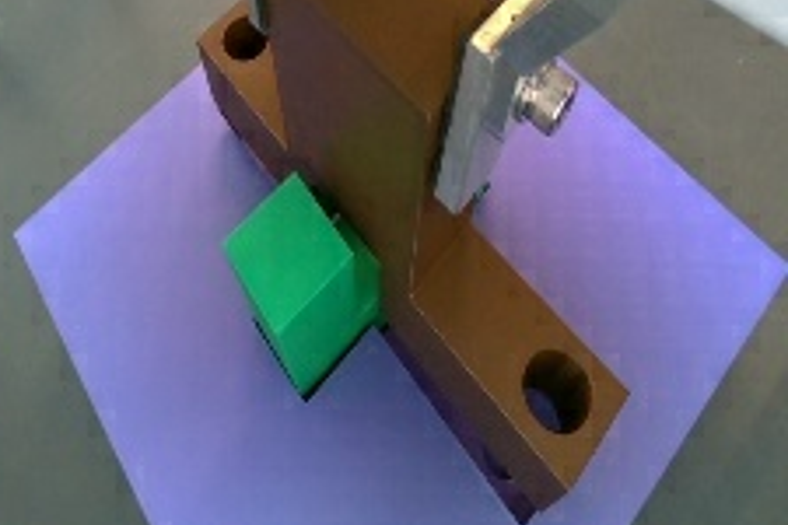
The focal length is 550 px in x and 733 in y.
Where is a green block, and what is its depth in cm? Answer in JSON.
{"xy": [309, 285], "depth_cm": 16.8}
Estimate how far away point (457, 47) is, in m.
0.129
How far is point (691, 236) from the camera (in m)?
0.219
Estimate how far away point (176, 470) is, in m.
0.202
